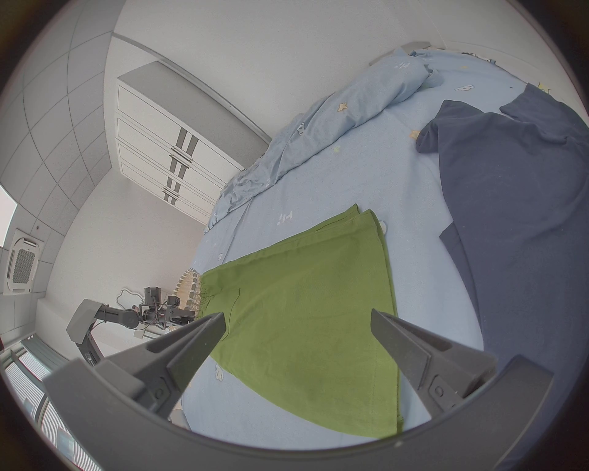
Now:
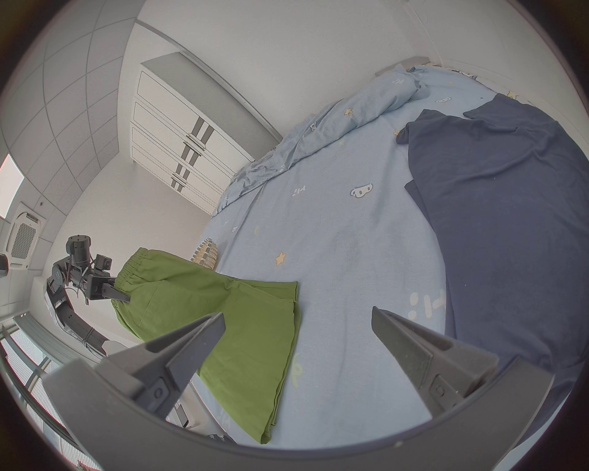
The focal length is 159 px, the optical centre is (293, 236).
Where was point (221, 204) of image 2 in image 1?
[212, 220]
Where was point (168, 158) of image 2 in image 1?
[157, 172]
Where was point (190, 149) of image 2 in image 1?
[178, 162]
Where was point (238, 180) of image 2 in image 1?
[225, 195]
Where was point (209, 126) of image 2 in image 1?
[193, 136]
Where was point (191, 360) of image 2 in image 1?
on the gripper
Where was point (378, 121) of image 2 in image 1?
[382, 117]
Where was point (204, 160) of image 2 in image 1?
[193, 172]
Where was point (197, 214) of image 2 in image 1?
[193, 226]
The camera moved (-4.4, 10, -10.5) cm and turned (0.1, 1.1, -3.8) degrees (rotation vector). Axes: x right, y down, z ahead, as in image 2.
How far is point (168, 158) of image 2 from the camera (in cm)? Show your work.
Same point in image 1: (157, 172)
Lens distortion: too large to triangulate
Depth ≈ 154.2 cm
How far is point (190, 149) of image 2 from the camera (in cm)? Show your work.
Same point in image 1: (178, 162)
Lens distortion: too large to triangulate
Depth ≈ 138.2 cm
